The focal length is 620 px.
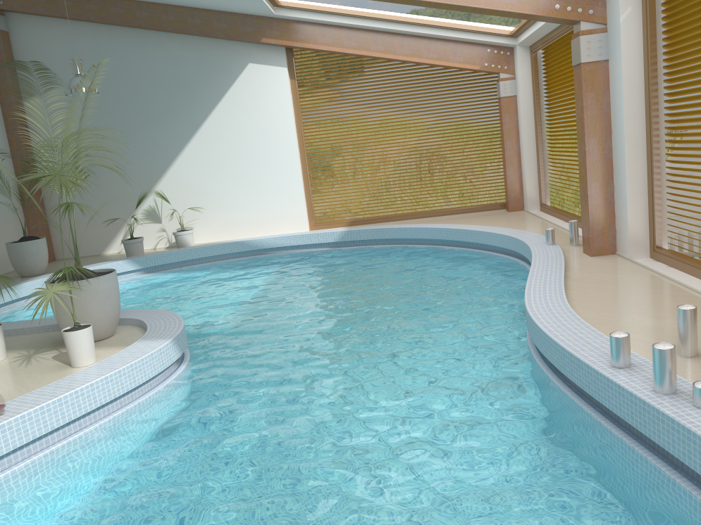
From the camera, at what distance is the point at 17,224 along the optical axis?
41.0ft

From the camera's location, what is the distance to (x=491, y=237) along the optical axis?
952cm

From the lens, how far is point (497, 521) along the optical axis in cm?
296

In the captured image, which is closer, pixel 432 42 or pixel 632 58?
pixel 632 58

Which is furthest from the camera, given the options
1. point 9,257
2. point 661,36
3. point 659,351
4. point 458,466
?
point 9,257

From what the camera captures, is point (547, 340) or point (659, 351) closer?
point (659, 351)

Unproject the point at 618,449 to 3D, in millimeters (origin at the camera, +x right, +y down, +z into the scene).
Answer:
(1500, 1045, 3479)

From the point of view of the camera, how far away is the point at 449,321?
628 centimetres

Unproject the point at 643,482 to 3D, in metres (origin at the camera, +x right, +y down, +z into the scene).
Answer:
(1.48, 1.11, 3.14)

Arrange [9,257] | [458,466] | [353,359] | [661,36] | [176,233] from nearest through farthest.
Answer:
[458,466]
[353,359]
[661,36]
[9,257]
[176,233]

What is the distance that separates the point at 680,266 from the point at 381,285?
11.8ft

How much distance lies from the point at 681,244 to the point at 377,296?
10.6 m

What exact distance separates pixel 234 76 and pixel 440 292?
7.10m

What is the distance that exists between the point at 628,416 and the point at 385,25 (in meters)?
9.47

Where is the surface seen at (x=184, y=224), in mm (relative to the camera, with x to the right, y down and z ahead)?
(-3418, -778, 12924)

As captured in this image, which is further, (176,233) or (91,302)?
(176,233)

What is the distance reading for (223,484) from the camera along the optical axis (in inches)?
143

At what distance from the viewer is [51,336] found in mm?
6616

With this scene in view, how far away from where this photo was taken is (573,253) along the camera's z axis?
759 cm

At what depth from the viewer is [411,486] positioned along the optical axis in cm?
336

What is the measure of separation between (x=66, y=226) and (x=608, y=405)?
12.1 meters

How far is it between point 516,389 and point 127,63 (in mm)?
10853

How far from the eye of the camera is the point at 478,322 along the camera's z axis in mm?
6146
